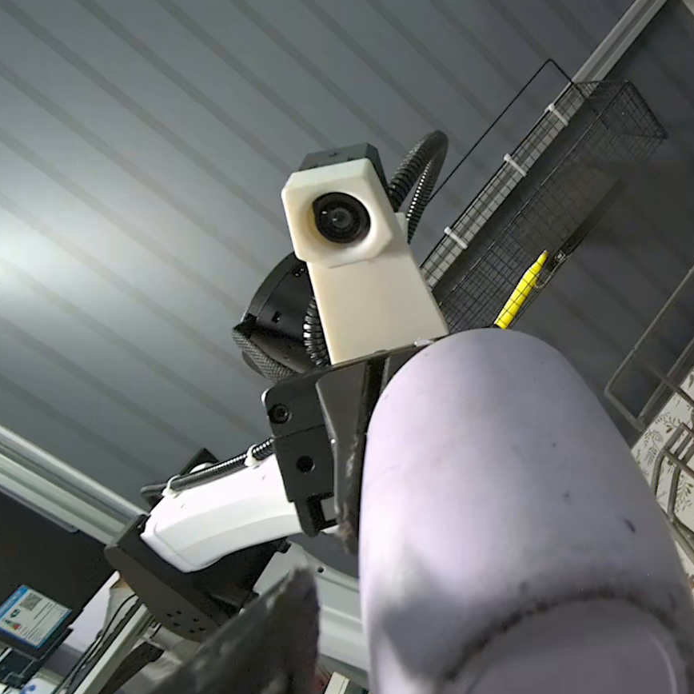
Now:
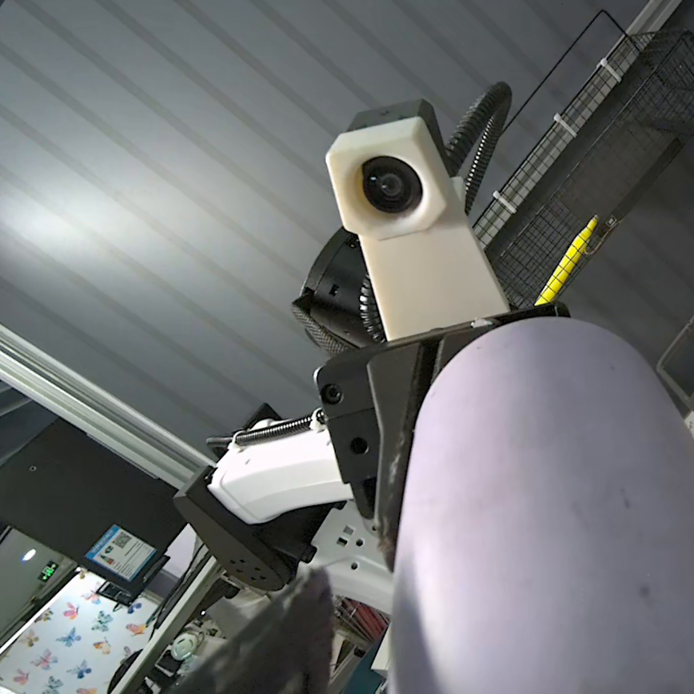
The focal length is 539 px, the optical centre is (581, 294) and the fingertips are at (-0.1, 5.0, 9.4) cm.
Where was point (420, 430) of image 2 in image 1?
[375, 427]
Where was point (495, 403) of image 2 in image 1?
[445, 390]
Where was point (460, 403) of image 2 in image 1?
[415, 394]
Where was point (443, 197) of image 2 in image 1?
[389, 230]
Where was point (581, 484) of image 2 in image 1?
[519, 434]
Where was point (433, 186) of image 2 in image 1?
[381, 219]
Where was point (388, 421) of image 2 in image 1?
[340, 428]
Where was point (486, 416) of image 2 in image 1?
[438, 401]
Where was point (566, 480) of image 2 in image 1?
[507, 434]
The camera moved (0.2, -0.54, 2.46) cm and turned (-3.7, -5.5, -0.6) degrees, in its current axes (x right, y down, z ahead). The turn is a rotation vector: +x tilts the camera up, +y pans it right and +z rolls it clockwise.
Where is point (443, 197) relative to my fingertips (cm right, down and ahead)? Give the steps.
Same point in image 1: (389, 230)
Lens distortion: small
With the camera's turn undone = (389, 230) rotated by (3.7, 5.5, 0.6) degrees = (445, 195)
Shift in x = 445 - 443 = 2 px, too small to triangulate
Depth ≈ 18.5 cm
Right of the camera ≈ -4.7 cm
Down from the camera ≈ -3.1 cm
Offset = (right, down, depth) - fingertips = (-4.7, -3.1, 18.5) - (-0.1, 5.0, 9.4) = (-4.6, -8.1, 9.1) cm
Between the fingers? no
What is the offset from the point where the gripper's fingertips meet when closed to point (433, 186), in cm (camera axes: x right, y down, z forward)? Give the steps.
Same point in image 1: (381, 219)
Lens distortion: small
With the camera's turn undone = (381, 219) rotated by (3.7, 5.5, 0.6) degrees = (437, 184)
Shift in x = 437 - 433 = 4 px, too small to triangulate
Depth ≈ 18.2 cm
Right of the camera ≈ -5.0 cm
Down from the camera ≈ -3.4 cm
Offset = (right, down, depth) - fingertips = (-5.0, -3.4, 18.2) - (-0.1, 5.0, 9.4) = (-4.9, -8.4, 8.8) cm
Between the fingers? no
